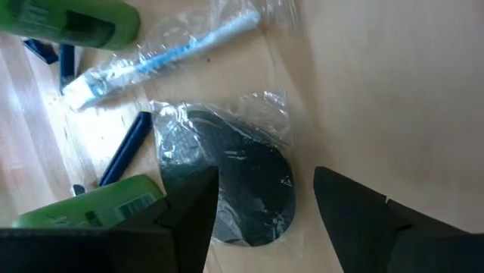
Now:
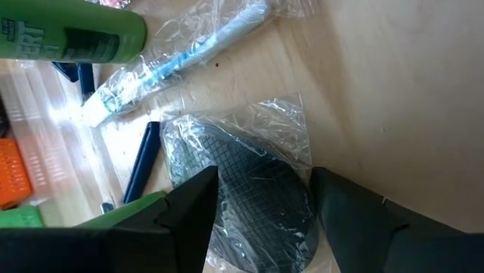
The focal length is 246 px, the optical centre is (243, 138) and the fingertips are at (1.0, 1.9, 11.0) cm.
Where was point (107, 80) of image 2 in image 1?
[93, 65]
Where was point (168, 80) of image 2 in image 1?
[161, 69]
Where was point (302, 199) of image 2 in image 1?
[284, 174]
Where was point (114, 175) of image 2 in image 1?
[88, 160]
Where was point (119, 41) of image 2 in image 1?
[114, 29]
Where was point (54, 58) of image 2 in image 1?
[51, 37]
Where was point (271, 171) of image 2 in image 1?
[258, 152]
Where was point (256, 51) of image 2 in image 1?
[245, 52]
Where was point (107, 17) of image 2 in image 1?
[106, 5]
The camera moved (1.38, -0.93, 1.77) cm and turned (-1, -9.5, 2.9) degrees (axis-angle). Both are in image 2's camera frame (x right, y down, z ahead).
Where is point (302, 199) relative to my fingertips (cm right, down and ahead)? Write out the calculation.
Same point in image 1: (284, 174)
Lens distortion: small
With the camera's turn undone = (284, 174) rotated by (1, 9.5, -2.9) degrees = (329, 168)
Disparity in y = 168 - 199 = -31 px
Pixels from centre = 168 - 138 = 30 px
Depth = (focal length * move down - pixels from centre * move ahead) / disparity = (246 * (-0.93) - 30 * 1.77) / (-31) = (-228.78 - 53.1) / (-31) = -281.88 / (-31) = 9.1 cm
Right of the camera = (x - centre x) * depth / focal length = (302 - 243) * 9.1 / 246 = 2.2 cm
Down from the camera = (y - centre y) * depth / focal length = (199 - 138) * 9.1 / 246 = 2.3 cm
Offset = (right, down, depth) - fingertips = (2.2, 2.3, 9.1) - (1.0, 1.9, 11.0) = (1.2, 0.4, -1.9) cm
Would the fingertips close on that exact spot? yes
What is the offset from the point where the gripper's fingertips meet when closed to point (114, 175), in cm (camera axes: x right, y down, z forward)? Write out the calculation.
Same point in image 1: (88, 160)
Lens distortion: small
With the camera's turn undone = (88, 160) rotated by (1, 9.5, -2.9) degrees = (141, 160)
Disparity in x = 141 - 114 = 27 px
Pixels from centre = 141 - 243 = -102 px
Depth = (focal length * move right - pixels from centre * move ahead) / disparity = (246 * 1.38 - (-102) * 1.77) / 27 = (339.48 - (-180.54)) / 27 = 520.02 / 27 = 19.3 cm
Right of the camera = (x - centre x) * depth / focal length = (114 - 243) * 19.3 / 246 = -10.1 cm
Down from the camera = (y - centre y) * depth / focal length = (175 - 138) * 19.3 / 246 = 2.9 cm
Offset = (right, down, depth) - fingertips = (-10.1, 2.9, 19.3) - (1.0, 1.9, 11.0) = (-11.1, 1.0, 8.3) cm
Would the fingertips close on that exact spot? no
